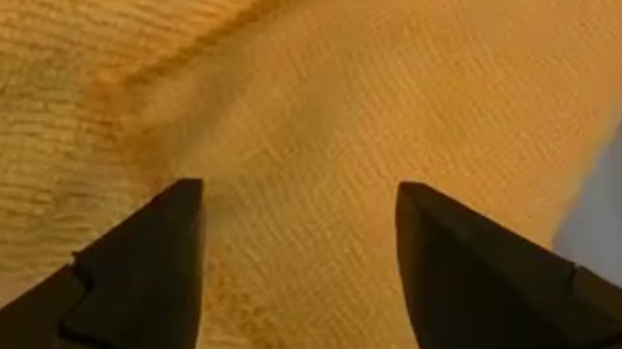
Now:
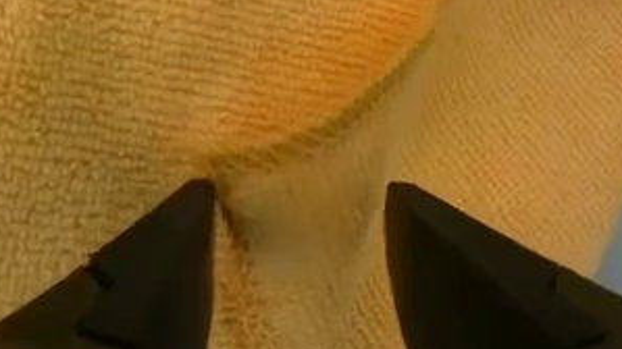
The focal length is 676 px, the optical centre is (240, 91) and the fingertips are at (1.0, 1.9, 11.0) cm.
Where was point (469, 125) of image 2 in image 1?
[455, 64]
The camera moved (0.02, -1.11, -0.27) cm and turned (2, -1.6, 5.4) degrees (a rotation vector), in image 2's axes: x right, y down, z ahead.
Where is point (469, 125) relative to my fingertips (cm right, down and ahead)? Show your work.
Match in image 1: (455, 64)
Lens distortion: small
Without the rotation = (455, 64) rotated by (-2, 1.6, -5.4) degrees = (473, 66)
Shift in y = 66 − 125 = -59 px
Pixels from centre = 66 − 91 = -25 px
Depth = (focal length × move down − pixels from centre × move ahead) / shift = (676 × (-1.11) − (-25) × (-0.27)) / (-59) = (-750.36 − 6.75) / (-59) = -757.11 / (-59) = 12.8 cm
Right of the camera = (x − centre x) × depth / focal length = (469 − 240) × 12.8 / 676 = 4.3 cm
Down from the camera = (y − centre y) × depth / focal length = (125 − 91) × 12.8 / 676 = 0.6 cm
Offset = (right, down, depth) − fingertips = (4.3, 0.6, 12.8) − (1.0, 1.9, 11.0) = (3.3, -1.3, 1.8) cm
Between the fingers? no
